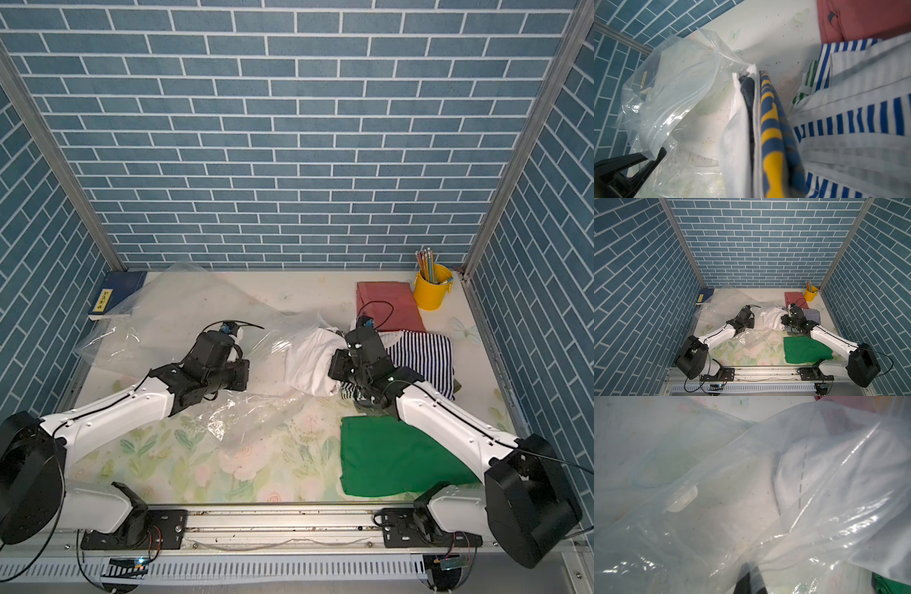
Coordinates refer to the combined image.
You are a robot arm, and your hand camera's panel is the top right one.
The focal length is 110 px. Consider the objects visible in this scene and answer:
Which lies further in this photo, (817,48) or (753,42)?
(753,42)

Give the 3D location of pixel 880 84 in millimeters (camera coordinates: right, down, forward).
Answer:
(123, -16, 107)

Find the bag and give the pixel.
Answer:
(671,96)

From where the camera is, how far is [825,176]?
12.0 centimetres

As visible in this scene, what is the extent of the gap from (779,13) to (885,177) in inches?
13.37

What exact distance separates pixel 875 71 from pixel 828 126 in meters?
0.068

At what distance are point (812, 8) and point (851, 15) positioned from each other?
9.5 centimetres

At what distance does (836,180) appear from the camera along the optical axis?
11.4 centimetres

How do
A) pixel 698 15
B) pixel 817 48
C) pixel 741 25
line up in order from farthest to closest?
pixel 698 15 > pixel 741 25 > pixel 817 48

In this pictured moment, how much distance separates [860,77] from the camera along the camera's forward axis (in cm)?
11.5

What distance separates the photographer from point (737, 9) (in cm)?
37.8

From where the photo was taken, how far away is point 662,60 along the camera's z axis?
554 millimetres

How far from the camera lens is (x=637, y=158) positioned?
180mm

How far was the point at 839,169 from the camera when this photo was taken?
115 mm

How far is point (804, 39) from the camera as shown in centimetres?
23.9

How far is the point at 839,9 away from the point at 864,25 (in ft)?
0.169

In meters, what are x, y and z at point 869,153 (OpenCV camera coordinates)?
(0.110, 0.046, 0.105)

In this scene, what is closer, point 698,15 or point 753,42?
point 753,42
